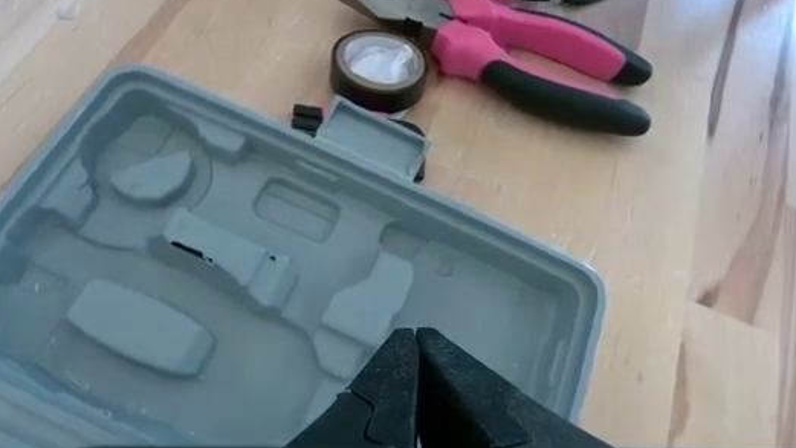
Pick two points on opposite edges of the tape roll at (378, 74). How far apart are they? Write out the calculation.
Physical size ≈ 4.4 cm
Opposite edges: (331, 61), (426, 80)
Size in pixels = √((426 - 331)² + (80 - 61)²) = 97 px
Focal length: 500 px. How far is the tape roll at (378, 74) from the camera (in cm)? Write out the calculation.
Depth = focal length · physical size / size in pixels = 500 · 4.4 / 97 = 22.7 cm
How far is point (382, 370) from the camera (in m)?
0.083
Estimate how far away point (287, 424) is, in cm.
17.2
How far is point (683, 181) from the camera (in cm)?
24.0
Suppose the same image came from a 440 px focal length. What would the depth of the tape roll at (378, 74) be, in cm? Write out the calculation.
Depth = focal length · physical size / size in pixels = 440 · 4.4 / 97 = 20.0 cm
